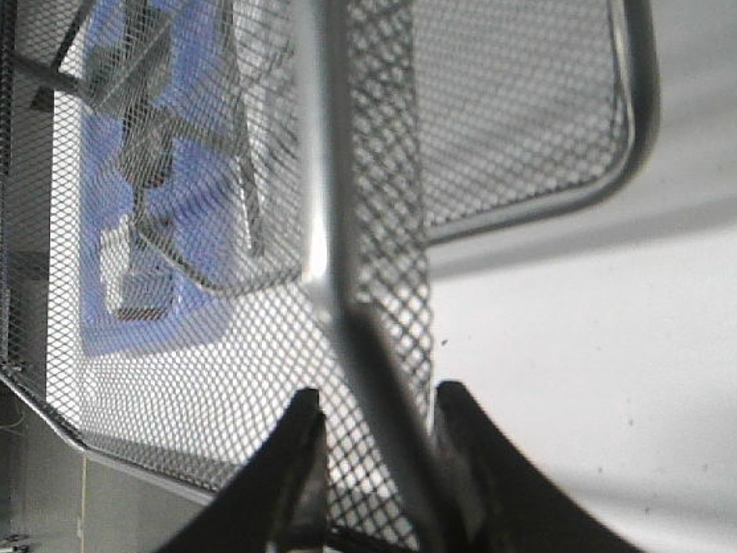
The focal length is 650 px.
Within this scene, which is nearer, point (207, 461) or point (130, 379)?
point (207, 461)

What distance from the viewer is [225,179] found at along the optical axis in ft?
0.729

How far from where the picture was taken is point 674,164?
0.574 ft

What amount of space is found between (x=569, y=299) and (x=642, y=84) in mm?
95

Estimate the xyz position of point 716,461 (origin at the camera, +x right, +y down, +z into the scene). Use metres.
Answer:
(0.087, 0.046, 0.165)

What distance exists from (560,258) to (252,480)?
14.4 centimetres

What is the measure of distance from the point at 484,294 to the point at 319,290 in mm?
159

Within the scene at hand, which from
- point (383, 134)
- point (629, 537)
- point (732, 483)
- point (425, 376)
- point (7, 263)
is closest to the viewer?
point (383, 134)

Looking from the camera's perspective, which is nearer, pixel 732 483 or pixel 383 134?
pixel 383 134

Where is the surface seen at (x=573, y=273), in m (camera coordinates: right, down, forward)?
(0.063, -0.001, 0.199)

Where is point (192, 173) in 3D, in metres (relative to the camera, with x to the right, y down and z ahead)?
(-0.063, -0.037, 0.233)

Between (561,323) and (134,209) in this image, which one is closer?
(561,323)

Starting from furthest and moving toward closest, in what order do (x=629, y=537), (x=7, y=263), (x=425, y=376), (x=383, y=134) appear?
(x=7, y=263) → (x=425, y=376) → (x=629, y=537) → (x=383, y=134)

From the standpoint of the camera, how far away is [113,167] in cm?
26.1

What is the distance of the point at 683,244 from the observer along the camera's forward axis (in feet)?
0.566

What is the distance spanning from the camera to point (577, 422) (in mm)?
198

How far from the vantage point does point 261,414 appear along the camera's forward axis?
0.650 ft

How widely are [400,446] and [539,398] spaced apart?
129 mm

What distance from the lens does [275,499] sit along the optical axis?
79 millimetres

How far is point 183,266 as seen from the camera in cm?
23.3

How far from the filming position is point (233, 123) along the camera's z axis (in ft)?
0.713

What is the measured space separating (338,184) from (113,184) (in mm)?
209
